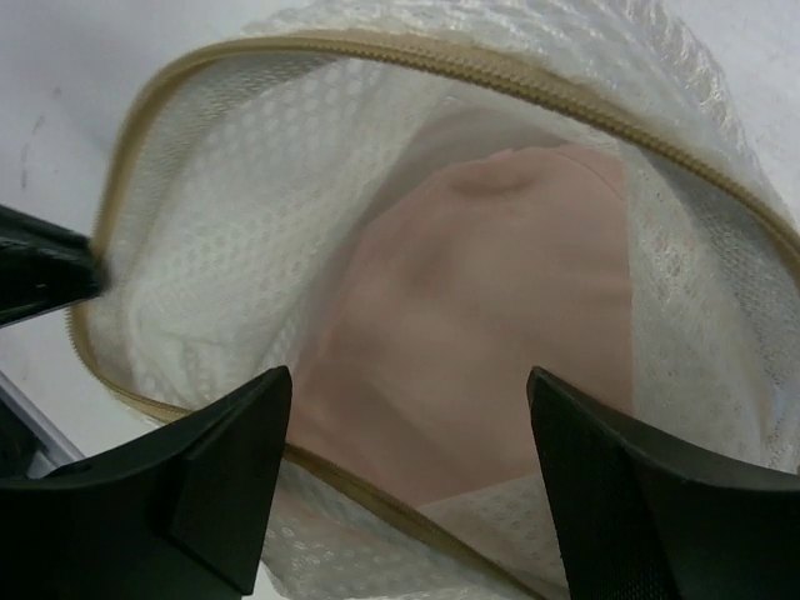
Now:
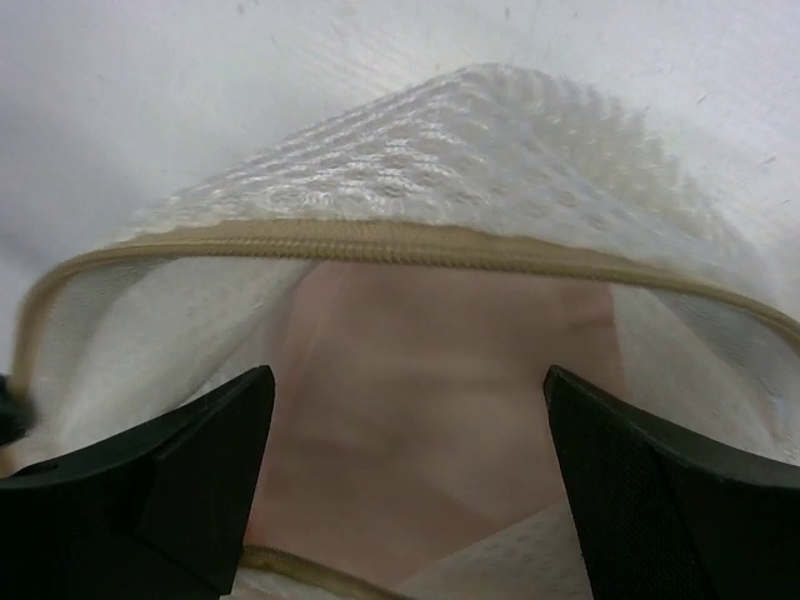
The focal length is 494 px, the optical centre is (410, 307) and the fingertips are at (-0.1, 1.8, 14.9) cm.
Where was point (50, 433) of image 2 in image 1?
[121, 299]
